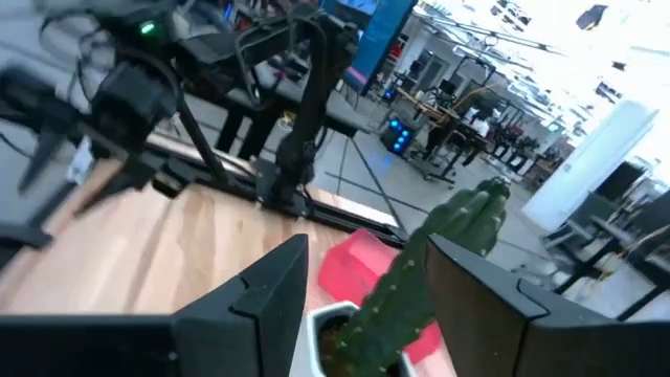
Q: to reach the green cactus do the jaws go right?
A: Yes.
Q: With 10 cm more along my pointing direction, would I still be short of the green cactus?
A: Yes.
Q: Quick one: in the hand's frame, is the green cactus up or down from the tool line, and how far? Give it in cm. Use a full sentence.
A: The vertical component of the green cactus's offset from the gripper axis, in the wrist image, is 17.5 cm down.
